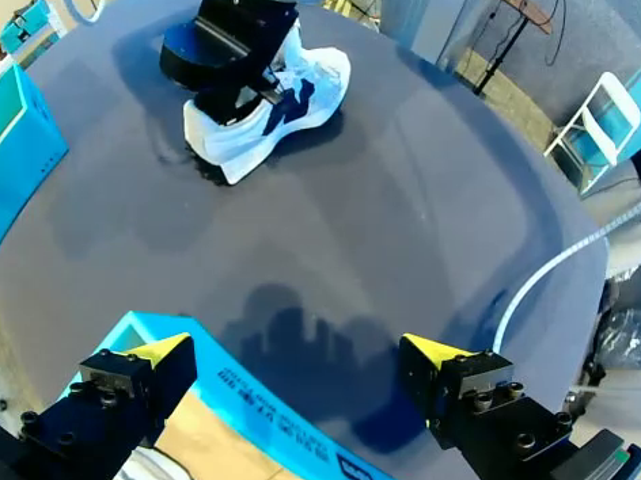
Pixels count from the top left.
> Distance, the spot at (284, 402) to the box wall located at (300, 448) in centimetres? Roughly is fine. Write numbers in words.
Ten centimetres
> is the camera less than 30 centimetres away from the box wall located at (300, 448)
Yes
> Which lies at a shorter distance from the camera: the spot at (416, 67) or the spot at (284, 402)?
The spot at (284, 402)
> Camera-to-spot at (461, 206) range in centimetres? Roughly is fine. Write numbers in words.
Forty centimetres
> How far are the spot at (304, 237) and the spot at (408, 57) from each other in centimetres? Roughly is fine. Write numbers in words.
Forty-five centimetres
